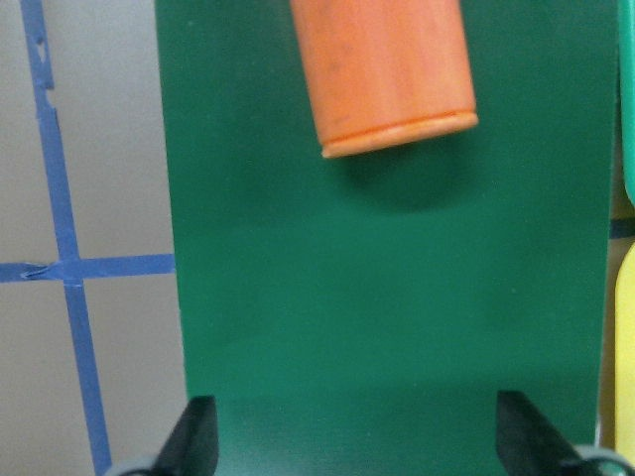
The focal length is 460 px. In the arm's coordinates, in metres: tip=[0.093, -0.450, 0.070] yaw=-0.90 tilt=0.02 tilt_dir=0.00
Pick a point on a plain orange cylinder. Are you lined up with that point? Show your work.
Plain orange cylinder: pixel (387, 63)
Where the gripper would land: (352, 397)
Offset right in the picture ≈ 0.009 m
Offset up in the picture ≈ 0.108 m
Picture right, in the arm's axes = (cos(yaw), sin(yaw)) = (cos(-0.90), sin(-0.90)) = (0.622, -0.783)
Picture up, in the arm's axes = (-sin(yaw), cos(yaw)) = (0.783, 0.622)
Move = offset right × picture right + offset up × picture up = 0.009 × (0.622, -0.783) + 0.108 × (0.783, 0.622) = (0.090, 0.060) m
Goal = tip + move = (0.093, -0.450) + (0.090, 0.060) = (0.183, -0.390) m
Distance to move = √(0.090² + 0.060²) = 0.108 m
Lined up (within 0.02 m)? 0.108 ≥ 0.02, so no
